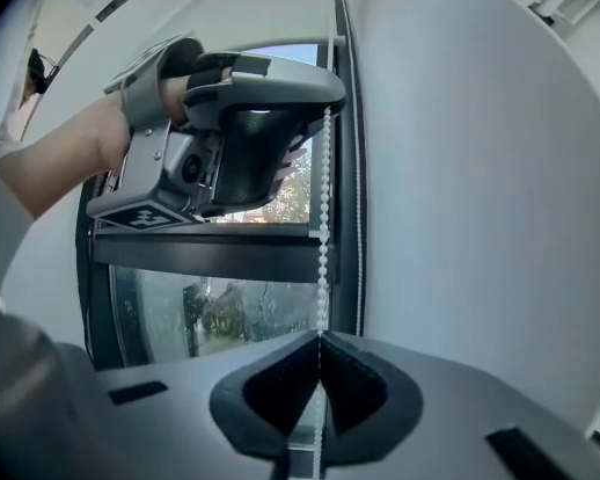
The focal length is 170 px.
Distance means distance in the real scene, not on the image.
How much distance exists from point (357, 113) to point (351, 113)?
1.0 centimetres

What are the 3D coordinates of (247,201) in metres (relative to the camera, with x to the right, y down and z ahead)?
(-0.040, -0.029, 0.130)

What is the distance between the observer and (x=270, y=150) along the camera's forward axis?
0.392 feet

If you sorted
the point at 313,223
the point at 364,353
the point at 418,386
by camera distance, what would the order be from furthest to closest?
1. the point at 313,223
2. the point at 364,353
3. the point at 418,386

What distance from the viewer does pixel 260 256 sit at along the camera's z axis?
28.5cm

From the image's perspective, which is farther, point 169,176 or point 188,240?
point 188,240

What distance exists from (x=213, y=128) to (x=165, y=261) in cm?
31.7

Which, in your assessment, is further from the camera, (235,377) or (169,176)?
(169,176)

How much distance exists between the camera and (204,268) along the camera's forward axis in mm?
299

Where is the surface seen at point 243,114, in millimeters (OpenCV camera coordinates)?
(-40, -85, 105)

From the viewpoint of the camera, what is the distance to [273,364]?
2.52 inches

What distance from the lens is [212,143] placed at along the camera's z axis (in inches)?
4.35

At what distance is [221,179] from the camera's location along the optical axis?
11.8cm

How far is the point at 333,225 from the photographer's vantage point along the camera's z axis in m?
0.268

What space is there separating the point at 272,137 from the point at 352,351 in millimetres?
140

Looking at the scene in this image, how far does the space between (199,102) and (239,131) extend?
3.2 centimetres

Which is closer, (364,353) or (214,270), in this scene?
(364,353)

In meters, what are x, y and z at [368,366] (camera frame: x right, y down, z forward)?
(0.027, 0.051, 0.057)

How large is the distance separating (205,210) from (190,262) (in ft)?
0.749

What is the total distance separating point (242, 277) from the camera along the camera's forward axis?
289 mm

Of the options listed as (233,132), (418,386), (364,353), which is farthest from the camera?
(233,132)

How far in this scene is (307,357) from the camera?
8.2cm

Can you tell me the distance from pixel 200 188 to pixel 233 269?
201 millimetres
